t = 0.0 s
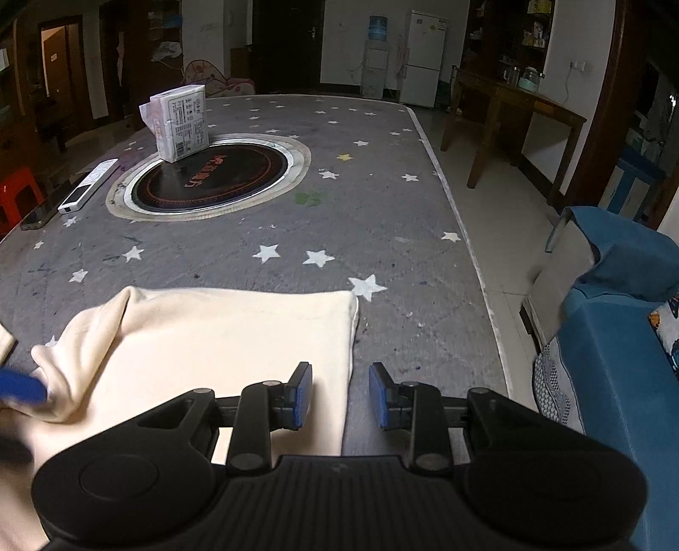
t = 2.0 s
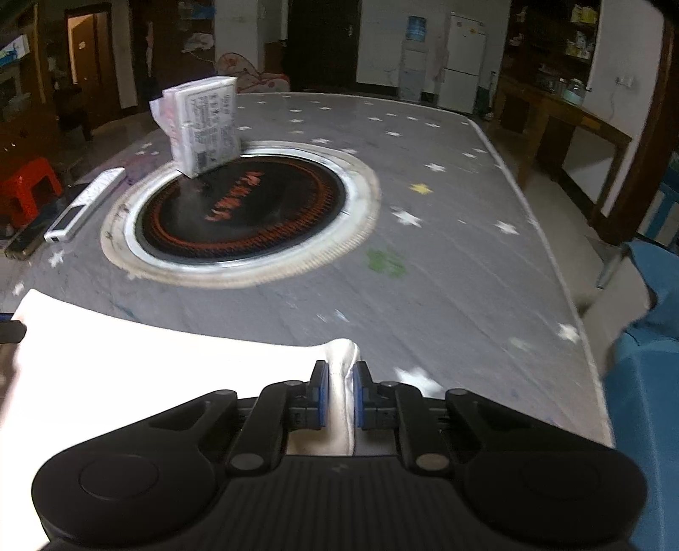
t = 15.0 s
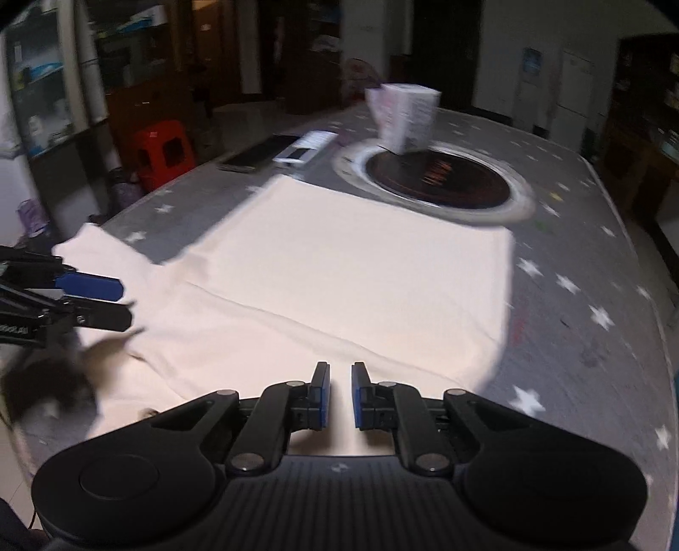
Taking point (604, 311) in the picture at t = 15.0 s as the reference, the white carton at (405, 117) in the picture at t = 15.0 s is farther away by 0.21 metres.
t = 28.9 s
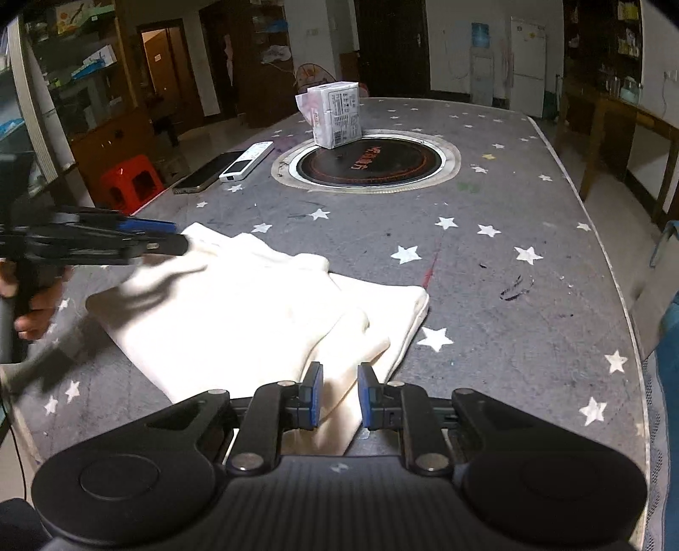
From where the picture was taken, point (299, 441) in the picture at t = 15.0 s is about 0.16 metres away.
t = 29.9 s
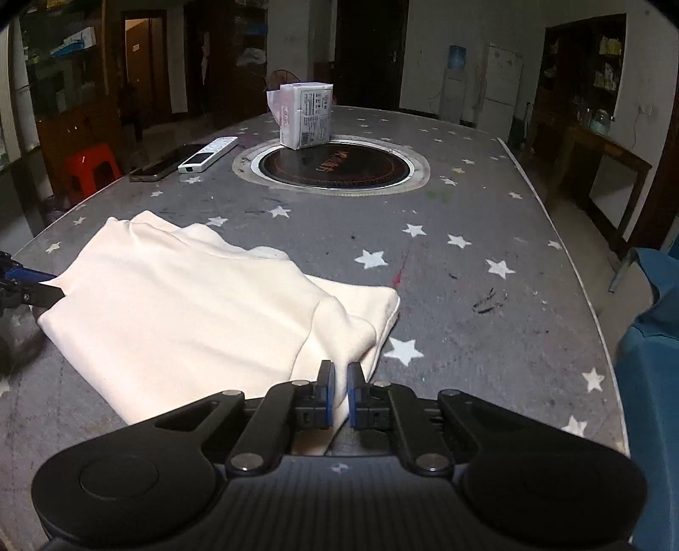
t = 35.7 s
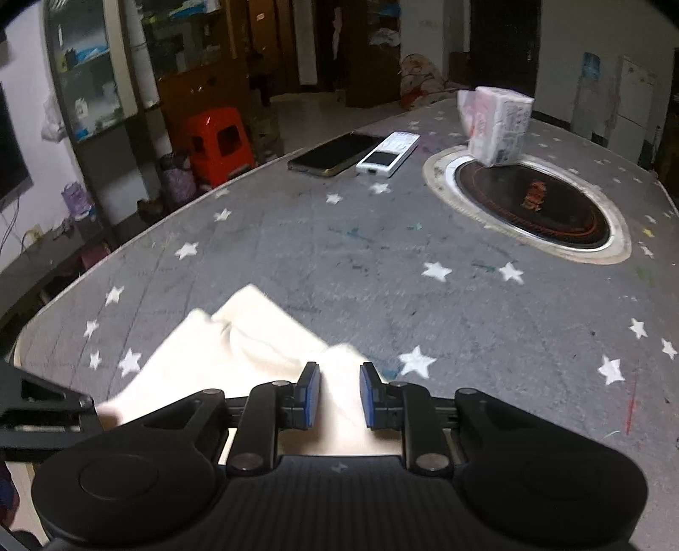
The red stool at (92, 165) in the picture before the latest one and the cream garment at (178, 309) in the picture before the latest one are 1.98 metres apart.
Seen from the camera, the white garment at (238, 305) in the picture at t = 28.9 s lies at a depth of 0.24 metres.
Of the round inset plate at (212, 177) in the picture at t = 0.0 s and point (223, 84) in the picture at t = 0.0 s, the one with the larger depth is point (223, 84) in the picture at t = 0.0 s.
